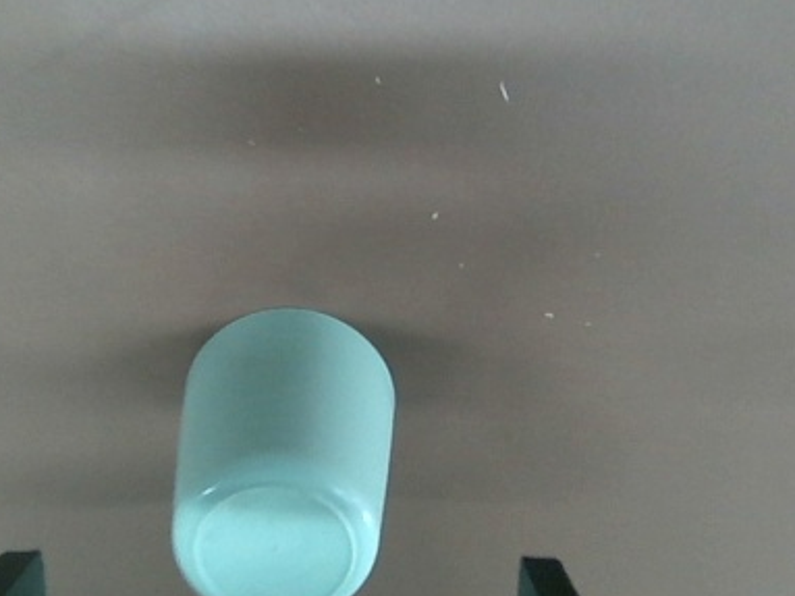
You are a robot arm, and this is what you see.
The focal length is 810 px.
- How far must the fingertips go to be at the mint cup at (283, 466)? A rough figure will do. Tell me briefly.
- From the end effector fingertips to the mint cup at (283, 466) it is 0.05 metres.
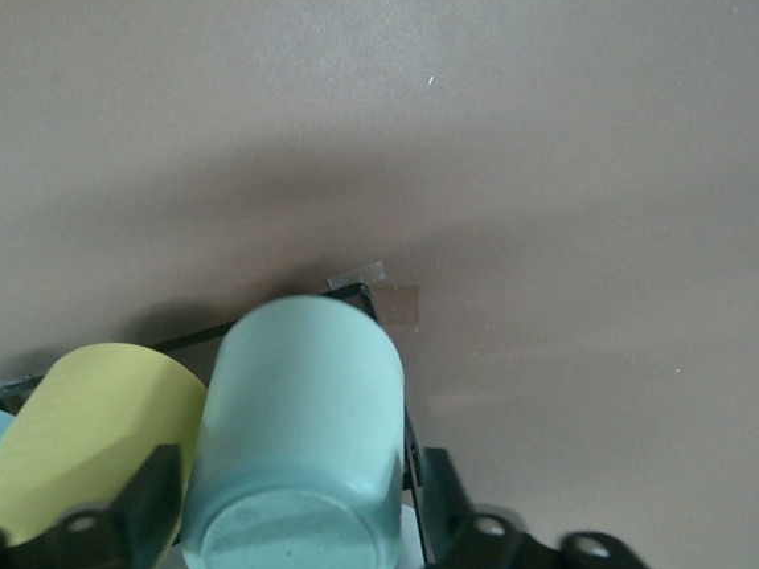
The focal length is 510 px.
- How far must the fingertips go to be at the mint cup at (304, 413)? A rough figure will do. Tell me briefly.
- From the end effector fingertips to the mint cup at (304, 413) it is 0.03 metres.
